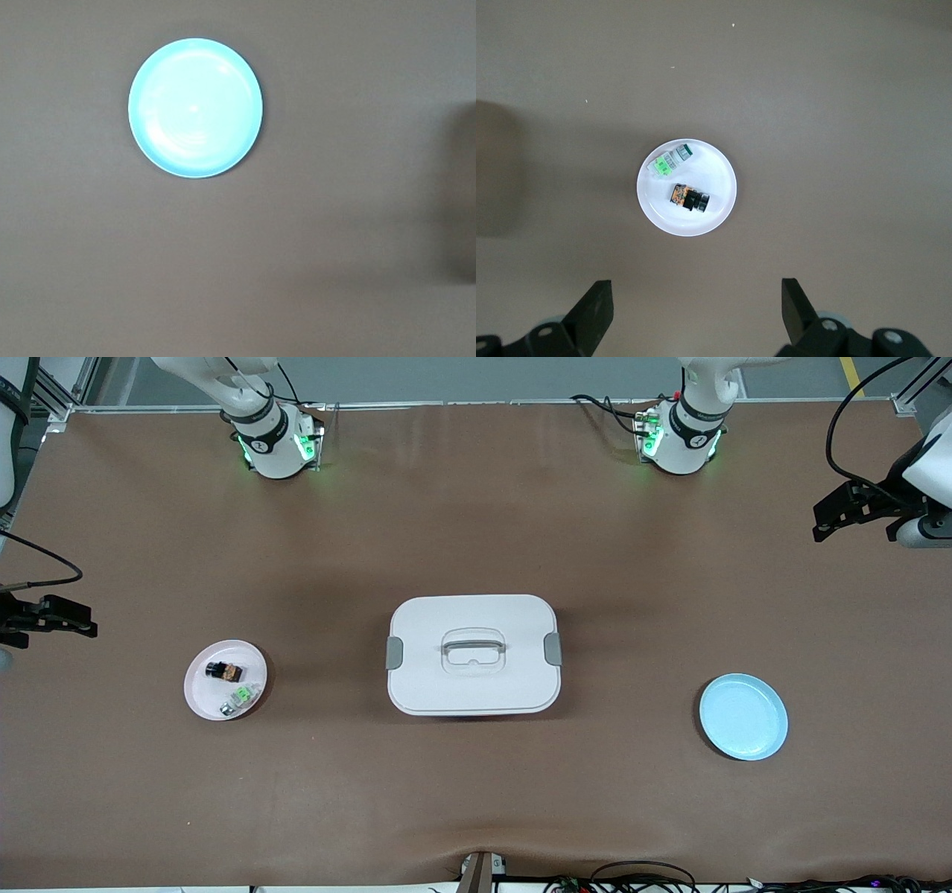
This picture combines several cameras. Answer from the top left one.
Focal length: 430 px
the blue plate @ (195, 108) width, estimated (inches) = 7
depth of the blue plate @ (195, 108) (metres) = 0.59
